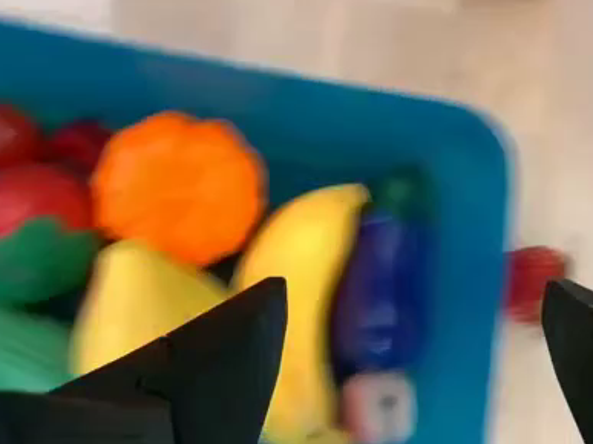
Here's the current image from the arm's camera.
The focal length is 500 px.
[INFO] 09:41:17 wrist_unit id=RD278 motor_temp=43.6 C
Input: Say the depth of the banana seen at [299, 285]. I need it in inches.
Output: 6.4
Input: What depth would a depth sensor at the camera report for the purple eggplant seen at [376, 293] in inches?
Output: 6.5
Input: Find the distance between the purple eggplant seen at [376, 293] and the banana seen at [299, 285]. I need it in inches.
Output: 1.0
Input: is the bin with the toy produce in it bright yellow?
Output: no, it's blue
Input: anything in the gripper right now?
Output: nothing visible between the fingers
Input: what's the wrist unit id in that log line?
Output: RD278
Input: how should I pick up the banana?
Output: Grip it gently across the middle, keeping the fingers clear of the items packed beside it.
